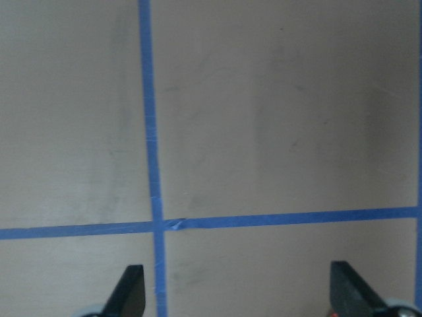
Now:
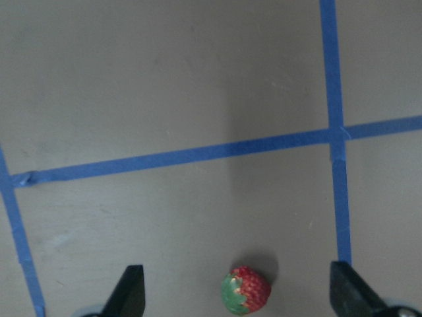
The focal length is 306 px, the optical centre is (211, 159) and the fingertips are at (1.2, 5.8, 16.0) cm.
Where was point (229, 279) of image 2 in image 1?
out of view
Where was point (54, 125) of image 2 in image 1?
[207, 184]
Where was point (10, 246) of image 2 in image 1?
[151, 279]
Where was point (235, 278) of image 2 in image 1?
out of view
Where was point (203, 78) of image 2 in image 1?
[328, 160]
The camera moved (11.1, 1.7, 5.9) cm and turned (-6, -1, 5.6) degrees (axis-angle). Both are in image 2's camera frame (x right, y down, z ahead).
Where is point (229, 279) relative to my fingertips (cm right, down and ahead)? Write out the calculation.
Same point in image 1: out of view, so can't triangulate
Depth ≈ 21.7 cm
Right of the camera = (x − centre x) × depth ÷ focal length = (229 − 211) × 21.7 ÷ 306 = 1.3 cm
Down from the camera = (y − centre y) × depth ÷ focal length = (279 − 159) × 21.7 ÷ 306 = 8.5 cm
From the fingertips = (right, down, depth) − fingertips = (1.3, 8.5, 21.7) − (1.2, 5.8, 16.0) = (0.1, 2.7, 5.7) cm
Between the fingers? no
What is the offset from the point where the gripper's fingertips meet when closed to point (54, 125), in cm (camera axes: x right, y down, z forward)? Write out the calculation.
Same point in image 1: (207, 184)
Lens distortion: small
Without the rotation = (207, 184) rotated by (6, 1, -5.6) degrees = (213, 152)
Parallax in x = 213 − 54 = 159 px
Pixels from centre = 213 − 211 = 2 px
Depth = (focal length × move right − pixels from centre × move ahead) ÷ parallax = (306 × 11.1 − 2 × 5.9) ÷ 159 = (3396.6 − 11.8) ÷ 159 = 3384.8 ÷ 159 = 21.3 cm
Right of the camera = (x − centre x) × depth ÷ focal length = (54 − 211) × 21.3 ÷ 306 = -10.9 cm
Down from the camera = (y − centre y) × depth ÷ focal length = (125 − 159) × 21.3 ÷ 306 = -2.4 cm
From the fingertips = (right, down, depth) − fingertips = (-10.9, -2.4, 21.3) − (1.2, 5.8, 16.0) = (-12.1, -8.2, 5.3) cm
Between the fingers? no
